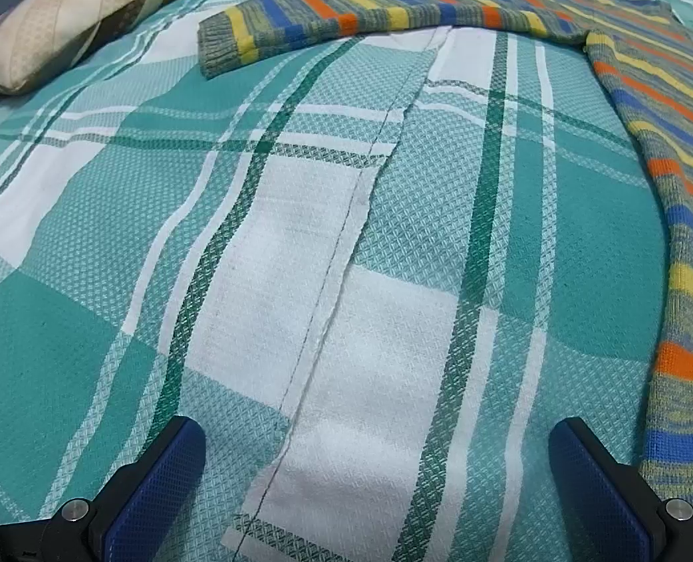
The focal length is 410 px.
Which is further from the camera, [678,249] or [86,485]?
[678,249]

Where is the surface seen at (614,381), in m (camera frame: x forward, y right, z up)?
(0.085, 0.067, -0.025)

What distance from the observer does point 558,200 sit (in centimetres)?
11.7

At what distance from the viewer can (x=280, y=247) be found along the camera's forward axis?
0.371ft

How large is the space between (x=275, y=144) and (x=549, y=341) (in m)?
0.109

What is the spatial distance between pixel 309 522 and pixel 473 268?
0.075 meters

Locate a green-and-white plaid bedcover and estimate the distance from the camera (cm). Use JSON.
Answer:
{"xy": [314, 263], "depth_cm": 10.9}

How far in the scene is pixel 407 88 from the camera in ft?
0.500

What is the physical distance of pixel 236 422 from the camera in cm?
8.8

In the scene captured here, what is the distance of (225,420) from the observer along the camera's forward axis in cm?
8.8

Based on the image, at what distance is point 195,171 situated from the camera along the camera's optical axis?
0.137 m

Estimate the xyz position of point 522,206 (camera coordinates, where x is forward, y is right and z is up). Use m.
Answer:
(0.116, 0.053, 0.024)

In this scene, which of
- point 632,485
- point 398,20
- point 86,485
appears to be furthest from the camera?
point 398,20

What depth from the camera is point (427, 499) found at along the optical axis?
75 millimetres

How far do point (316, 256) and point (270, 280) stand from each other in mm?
14

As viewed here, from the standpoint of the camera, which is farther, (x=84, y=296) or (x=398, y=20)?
(x=398, y=20)

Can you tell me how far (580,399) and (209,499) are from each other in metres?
0.091

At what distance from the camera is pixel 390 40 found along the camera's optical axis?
184 mm
